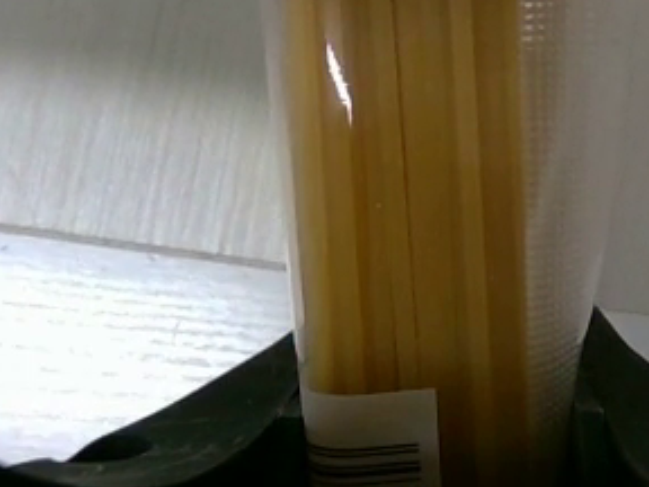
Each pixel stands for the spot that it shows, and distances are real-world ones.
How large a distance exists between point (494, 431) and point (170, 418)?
0.103 ft

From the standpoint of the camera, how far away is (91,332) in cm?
17.5

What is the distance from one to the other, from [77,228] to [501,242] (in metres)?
0.113

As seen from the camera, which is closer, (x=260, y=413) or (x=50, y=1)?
(x=260, y=413)

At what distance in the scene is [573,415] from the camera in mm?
84

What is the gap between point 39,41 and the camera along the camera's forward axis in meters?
0.179

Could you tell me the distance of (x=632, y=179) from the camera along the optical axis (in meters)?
0.161

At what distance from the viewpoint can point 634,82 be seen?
163mm

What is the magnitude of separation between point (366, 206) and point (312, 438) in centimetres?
2.3

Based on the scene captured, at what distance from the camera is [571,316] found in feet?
0.373

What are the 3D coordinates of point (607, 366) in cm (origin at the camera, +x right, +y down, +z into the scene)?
(3.2, 1.4, 9.7)

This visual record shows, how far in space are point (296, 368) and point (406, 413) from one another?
0.075 feet

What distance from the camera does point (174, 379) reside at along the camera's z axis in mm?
173

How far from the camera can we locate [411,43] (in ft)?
0.246

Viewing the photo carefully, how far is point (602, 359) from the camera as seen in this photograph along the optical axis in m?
0.099

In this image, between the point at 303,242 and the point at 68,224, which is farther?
the point at 68,224

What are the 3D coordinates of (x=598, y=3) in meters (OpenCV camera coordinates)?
(0.053, -0.047, 0.165)

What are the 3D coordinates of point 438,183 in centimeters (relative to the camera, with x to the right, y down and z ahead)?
(1.0, -0.5, 7.7)

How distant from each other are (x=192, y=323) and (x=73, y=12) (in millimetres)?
64

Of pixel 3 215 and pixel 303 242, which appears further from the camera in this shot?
pixel 3 215
